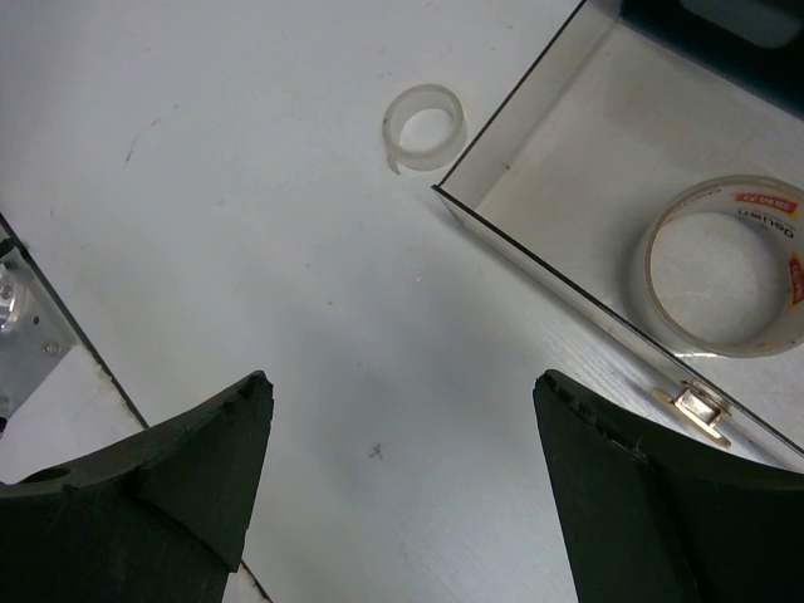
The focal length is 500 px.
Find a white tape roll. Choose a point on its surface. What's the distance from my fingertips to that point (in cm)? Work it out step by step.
Where the fingertips would meet: at (401, 382), depth ~ 14.9 cm
White tape roll: at (422, 97), depth ~ 32.2 cm
Ahead = object depth - fingertip depth = 32.2 - 14.9 = 17.3 cm
Right of the fingertips ~ 1.2 cm
Down from the fingertips ~ -15.9 cm
Distance = sqrt(ahead**2 + right**2 + down**2) = sqrt(17.3**2 + 1.2**2 + (-15.9)**2) = 23.5 cm
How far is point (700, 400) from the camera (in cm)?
24.2
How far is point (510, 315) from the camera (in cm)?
29.3
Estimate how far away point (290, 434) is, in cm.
31.7
